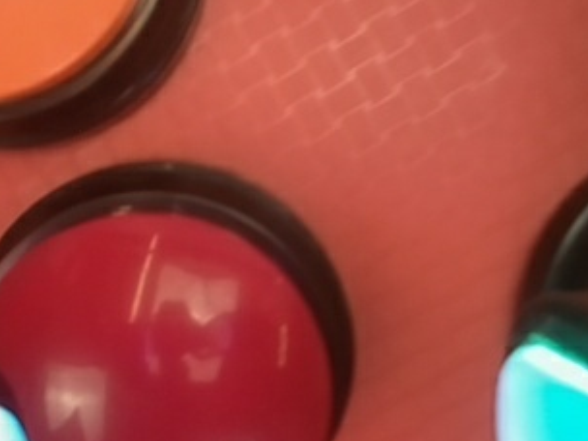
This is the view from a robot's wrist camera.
The distance from the camera to the point at [407, 60] is 15 centimeters.
The camera is separated from the point at [43, 285] by 11 centimeters.
The camera's distance to the point at [128, 310] comes out to 11 centimeters.
Of the point at [416, 370] and the point at [144, 78], the one in front from the camera's view is the point at [144, 78].
A string stretched from the point at [391, 221] to the point at [43, 285] would measure 8 centimeters.
The real-world distance between the point at [407, 60] and the point at [128, 310] is approximately 8 centimeters.
